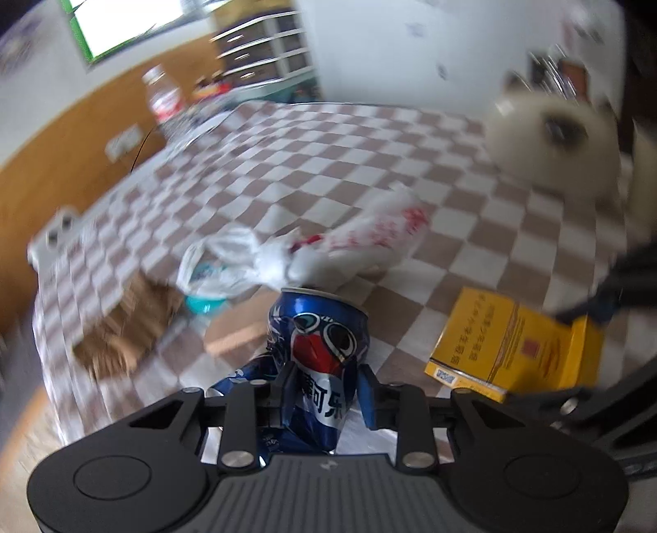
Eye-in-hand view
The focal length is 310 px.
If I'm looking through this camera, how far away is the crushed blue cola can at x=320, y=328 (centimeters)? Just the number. 14.1
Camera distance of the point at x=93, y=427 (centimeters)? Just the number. 19.4
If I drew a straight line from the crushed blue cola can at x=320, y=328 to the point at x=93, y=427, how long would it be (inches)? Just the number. 9.2
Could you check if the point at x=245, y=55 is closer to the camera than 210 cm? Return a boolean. True
